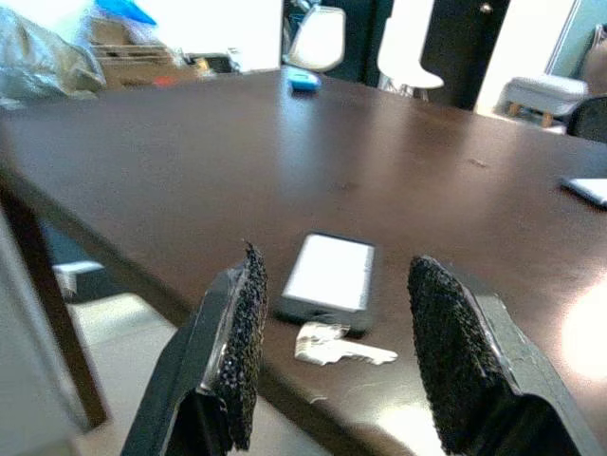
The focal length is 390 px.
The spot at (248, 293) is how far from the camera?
0.091 meters
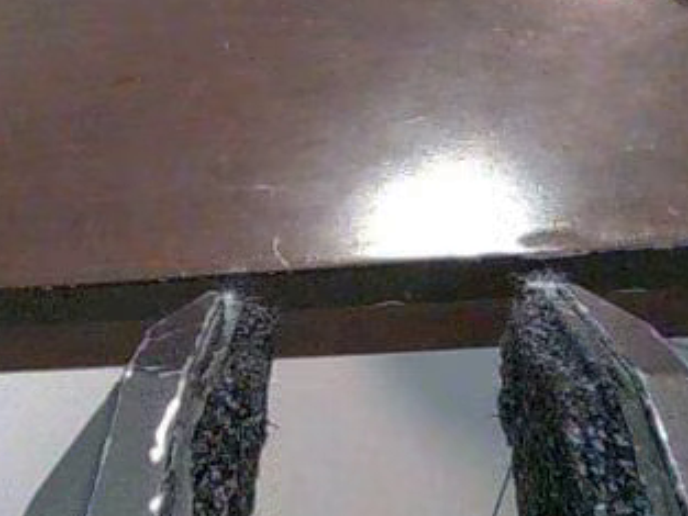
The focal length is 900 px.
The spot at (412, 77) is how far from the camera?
0.190 meters
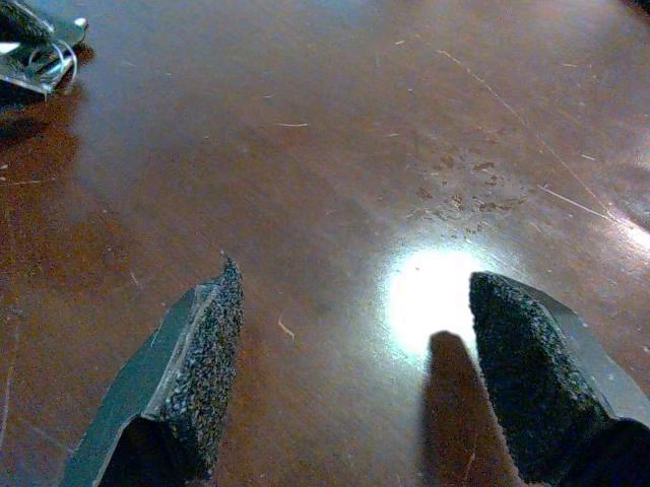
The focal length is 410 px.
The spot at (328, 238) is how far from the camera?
0.136 meters
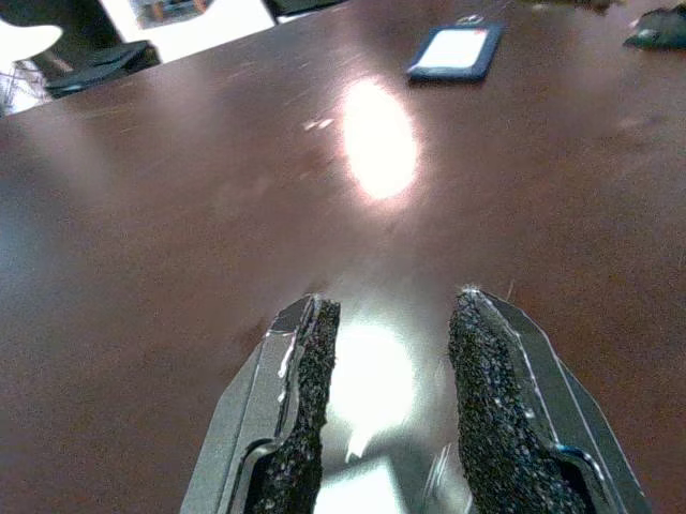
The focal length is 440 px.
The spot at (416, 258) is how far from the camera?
0.233 meters
